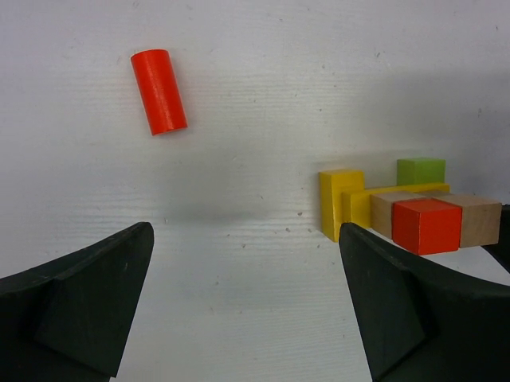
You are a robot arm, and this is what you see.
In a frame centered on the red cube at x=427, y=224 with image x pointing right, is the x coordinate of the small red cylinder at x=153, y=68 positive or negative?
Negative
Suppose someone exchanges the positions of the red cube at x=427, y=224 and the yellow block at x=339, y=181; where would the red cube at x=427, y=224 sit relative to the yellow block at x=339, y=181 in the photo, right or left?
Left
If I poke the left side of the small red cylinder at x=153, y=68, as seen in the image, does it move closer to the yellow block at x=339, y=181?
Yes
